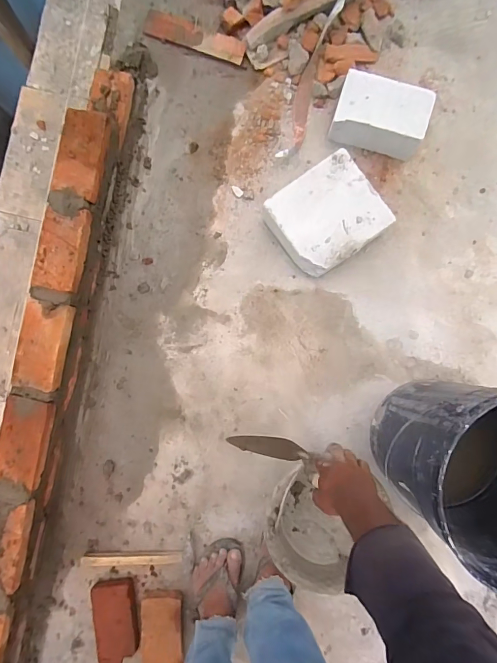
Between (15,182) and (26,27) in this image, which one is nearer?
(15,182)

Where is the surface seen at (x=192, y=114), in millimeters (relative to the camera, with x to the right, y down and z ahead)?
(-137, -530, 950)

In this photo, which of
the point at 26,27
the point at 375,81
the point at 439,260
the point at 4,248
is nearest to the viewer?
the point at 375,81

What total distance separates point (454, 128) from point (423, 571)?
0.97 m

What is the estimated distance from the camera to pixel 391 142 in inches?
34.35

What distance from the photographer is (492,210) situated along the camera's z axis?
948 mm

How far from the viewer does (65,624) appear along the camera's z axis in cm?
90.3

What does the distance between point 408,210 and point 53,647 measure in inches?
52.25

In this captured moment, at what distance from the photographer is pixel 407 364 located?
926mm

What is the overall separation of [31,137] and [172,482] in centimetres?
132.4

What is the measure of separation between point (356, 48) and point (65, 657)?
5.177ft

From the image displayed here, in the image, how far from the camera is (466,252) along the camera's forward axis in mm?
925

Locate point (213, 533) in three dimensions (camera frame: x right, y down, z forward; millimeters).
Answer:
(-82, 470, 902)

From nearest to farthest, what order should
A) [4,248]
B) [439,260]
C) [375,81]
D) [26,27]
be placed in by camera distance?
[375,81]
[439,260]
[4,248]
[26,27]

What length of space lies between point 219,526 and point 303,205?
75.3cm

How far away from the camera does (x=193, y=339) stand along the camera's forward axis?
3.037ft

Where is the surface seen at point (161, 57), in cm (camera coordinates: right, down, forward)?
(-21.3, -67.1, 95.3)

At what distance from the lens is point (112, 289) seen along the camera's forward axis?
0.93m

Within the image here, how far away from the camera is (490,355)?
3.028ft

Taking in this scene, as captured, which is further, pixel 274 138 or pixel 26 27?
pixel 26 27

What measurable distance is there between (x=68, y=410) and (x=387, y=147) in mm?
952

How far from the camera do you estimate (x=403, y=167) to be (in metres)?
0.94

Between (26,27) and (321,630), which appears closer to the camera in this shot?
(321,630)
